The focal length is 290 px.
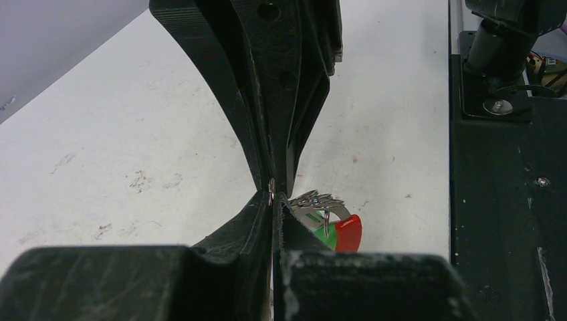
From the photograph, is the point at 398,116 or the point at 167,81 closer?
the point at 398,116

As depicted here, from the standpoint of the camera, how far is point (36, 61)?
57.3cm

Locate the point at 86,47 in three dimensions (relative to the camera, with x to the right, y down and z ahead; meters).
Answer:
(-0.448, -0.266, 0.655)

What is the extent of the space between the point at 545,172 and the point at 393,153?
143 millimetres

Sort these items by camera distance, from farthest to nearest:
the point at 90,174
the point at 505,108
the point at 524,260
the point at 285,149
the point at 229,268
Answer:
the point at 90,174
the point at 505,108
the point at 524,260
the point at 285,149
the point at 229,268

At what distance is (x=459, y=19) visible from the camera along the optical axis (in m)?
0.49

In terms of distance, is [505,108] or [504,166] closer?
[504,166]

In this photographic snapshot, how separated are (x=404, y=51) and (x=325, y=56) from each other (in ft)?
1.21

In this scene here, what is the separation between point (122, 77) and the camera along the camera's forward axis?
54.0 cm

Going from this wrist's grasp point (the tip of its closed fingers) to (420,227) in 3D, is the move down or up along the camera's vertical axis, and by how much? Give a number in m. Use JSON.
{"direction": "down", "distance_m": 0.042}

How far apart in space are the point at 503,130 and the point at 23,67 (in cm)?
80.2

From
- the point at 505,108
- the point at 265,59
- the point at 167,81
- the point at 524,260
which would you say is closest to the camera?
the point at 265,59

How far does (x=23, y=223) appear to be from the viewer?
0.35 meters

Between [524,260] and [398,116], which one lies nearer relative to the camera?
[524,260]

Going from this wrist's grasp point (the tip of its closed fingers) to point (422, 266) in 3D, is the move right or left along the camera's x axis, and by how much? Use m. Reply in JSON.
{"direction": "right", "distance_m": 0.021}

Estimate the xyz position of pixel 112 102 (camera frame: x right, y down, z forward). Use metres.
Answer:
(-0.289, -0.105, 0.490)

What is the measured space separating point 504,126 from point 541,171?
0.07 m

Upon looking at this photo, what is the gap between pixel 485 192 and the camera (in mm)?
282

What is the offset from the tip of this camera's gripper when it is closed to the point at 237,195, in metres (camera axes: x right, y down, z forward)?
(-0.045, 0.018, 0.176)

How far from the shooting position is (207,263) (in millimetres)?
41

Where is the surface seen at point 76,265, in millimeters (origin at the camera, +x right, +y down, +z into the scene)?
(-24, 12, 33)

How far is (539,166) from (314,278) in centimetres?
36.3

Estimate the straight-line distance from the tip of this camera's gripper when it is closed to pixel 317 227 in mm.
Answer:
46

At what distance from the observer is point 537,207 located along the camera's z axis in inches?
10.35

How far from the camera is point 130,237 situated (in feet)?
1.02

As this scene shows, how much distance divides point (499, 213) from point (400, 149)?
0.371ft

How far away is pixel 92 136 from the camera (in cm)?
43.7
